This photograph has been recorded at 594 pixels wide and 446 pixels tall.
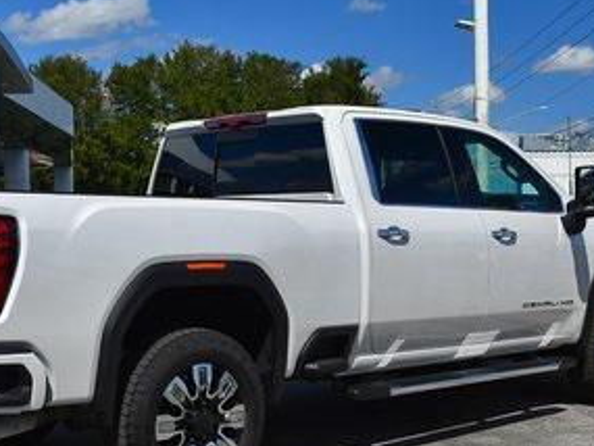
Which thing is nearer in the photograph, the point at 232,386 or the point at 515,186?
the point at 232,386

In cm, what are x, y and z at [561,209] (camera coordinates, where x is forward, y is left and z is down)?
(680, -179, -8)

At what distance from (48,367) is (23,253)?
0.50 meters

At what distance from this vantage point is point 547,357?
22.2 feet

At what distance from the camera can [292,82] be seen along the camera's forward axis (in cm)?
7998

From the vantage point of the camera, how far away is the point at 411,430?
20.5 feet

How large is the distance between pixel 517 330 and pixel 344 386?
1606mm

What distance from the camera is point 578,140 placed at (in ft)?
92.0

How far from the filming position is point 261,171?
594 cm

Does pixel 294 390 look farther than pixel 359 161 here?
Yes

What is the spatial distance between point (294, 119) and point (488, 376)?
1.94 metres

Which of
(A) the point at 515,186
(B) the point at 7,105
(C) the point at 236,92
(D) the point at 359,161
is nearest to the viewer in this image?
(D) the point at 359,161

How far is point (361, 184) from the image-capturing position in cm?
546

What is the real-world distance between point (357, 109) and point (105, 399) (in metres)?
2.48

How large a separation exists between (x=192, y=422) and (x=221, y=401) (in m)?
0.19

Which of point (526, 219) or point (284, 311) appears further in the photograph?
point (526, 219)

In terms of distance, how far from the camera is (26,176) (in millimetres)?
39692

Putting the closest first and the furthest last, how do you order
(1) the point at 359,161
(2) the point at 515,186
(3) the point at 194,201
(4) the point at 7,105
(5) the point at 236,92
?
(3) the point at 194,201, (1) the point at 359,161, (2) the point at 515,186, (4) the point at 7,105, (5) the point at 236,92

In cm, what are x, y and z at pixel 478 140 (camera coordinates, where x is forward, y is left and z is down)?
(653, -118, -54)

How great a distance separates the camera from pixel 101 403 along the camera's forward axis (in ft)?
13.5

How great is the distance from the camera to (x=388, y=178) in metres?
5.69

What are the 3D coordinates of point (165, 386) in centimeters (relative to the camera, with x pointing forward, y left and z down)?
(429, 60, 75)

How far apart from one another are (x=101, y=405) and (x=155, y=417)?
277mm
